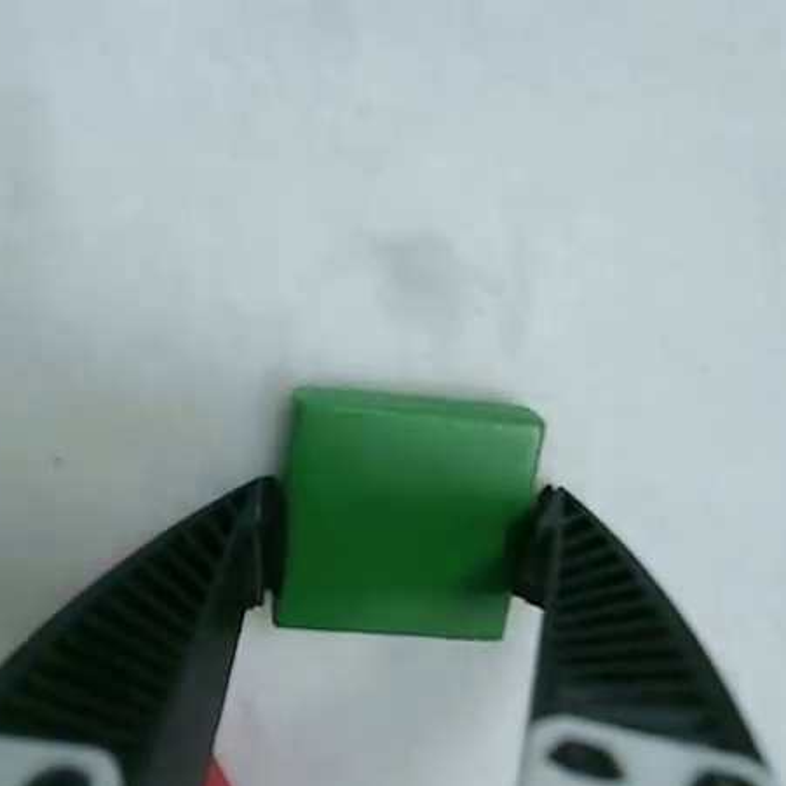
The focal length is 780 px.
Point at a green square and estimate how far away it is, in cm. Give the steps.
Pixel: (403, 513)
Edge pixels: (281, 505), (537, 524)
Apparent size = sqrt((537 - 281)**2 + (524 - 505)**2) = 257 px
True size ~ 3.6 cm
Depth = focal length * true size / apparent size = 780 * 3.6 / 257 = 10.9 cm
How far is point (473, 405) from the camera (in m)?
0.107
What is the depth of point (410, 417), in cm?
10.4
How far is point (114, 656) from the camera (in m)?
0.092
